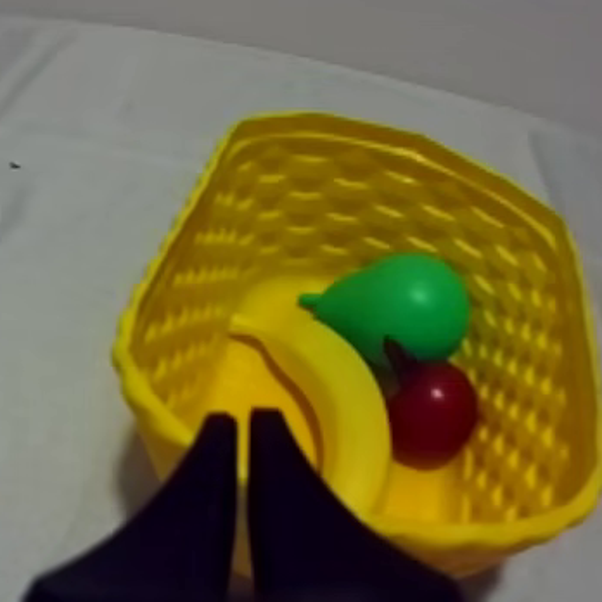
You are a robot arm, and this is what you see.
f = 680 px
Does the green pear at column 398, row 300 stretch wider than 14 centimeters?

no

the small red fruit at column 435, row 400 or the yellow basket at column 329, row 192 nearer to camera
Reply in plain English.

Of the yellow basket at column 329, row 192 and the small red fruit at column 435, row 400, the one nearer the lens is the small red fruit.

